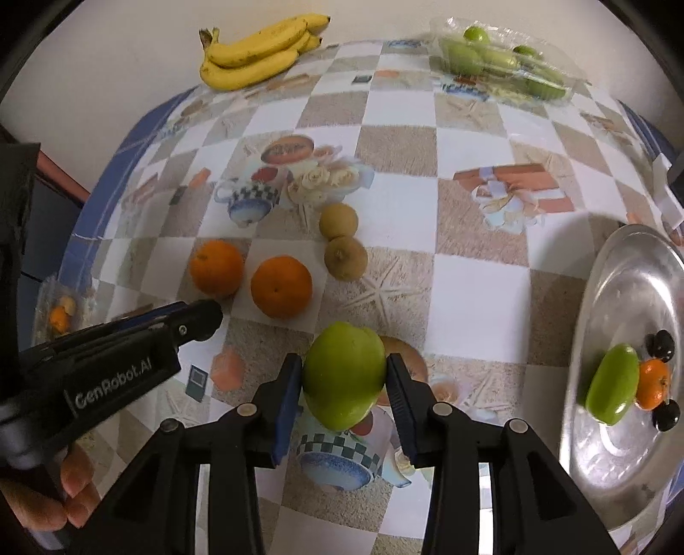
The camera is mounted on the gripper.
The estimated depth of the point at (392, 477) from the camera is 0.124 m.
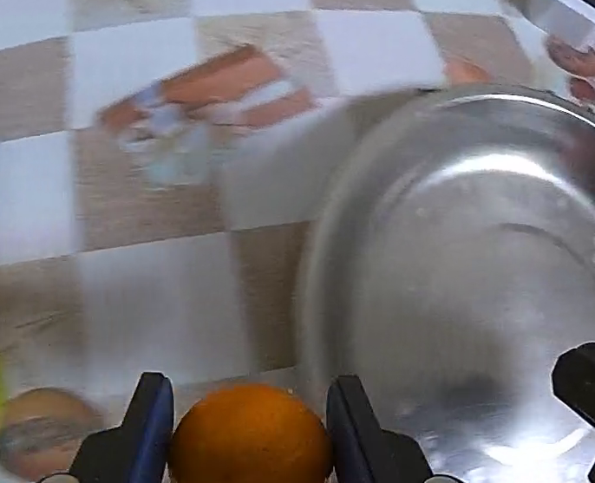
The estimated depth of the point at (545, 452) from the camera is 0.219 m.
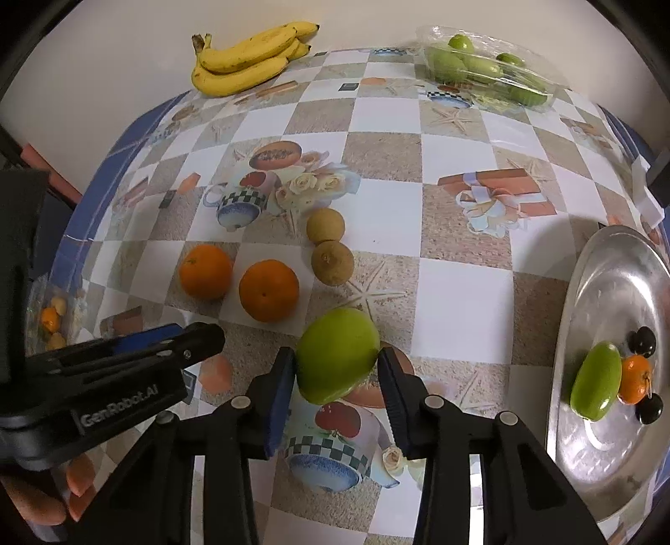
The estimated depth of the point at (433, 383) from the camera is 0.134 m.
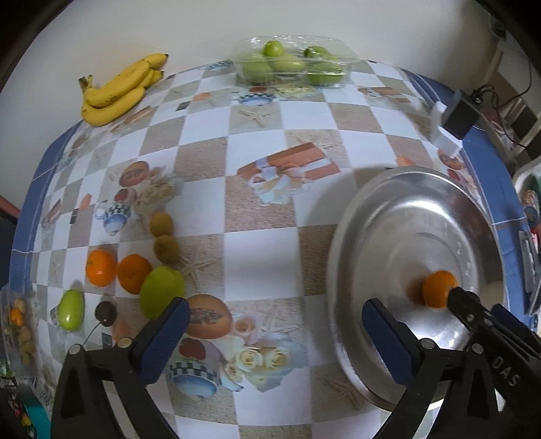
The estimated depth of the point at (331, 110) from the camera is 0.235 m.
